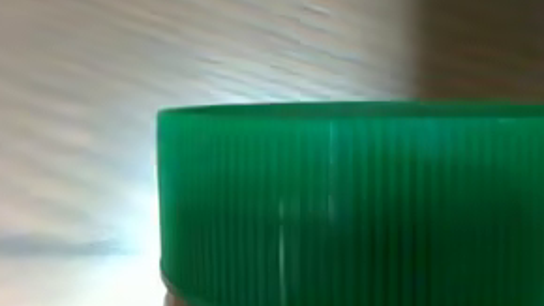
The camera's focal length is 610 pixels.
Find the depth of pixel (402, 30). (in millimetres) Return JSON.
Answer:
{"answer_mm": 170}
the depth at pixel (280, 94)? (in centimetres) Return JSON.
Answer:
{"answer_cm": 18.3}
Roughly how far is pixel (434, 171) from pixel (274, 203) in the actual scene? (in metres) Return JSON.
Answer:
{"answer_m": 0.017}
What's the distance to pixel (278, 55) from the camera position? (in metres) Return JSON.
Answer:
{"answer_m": 0.181}
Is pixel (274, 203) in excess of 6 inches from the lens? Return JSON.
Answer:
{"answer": false}
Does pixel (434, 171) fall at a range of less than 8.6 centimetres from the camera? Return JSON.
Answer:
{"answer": true}
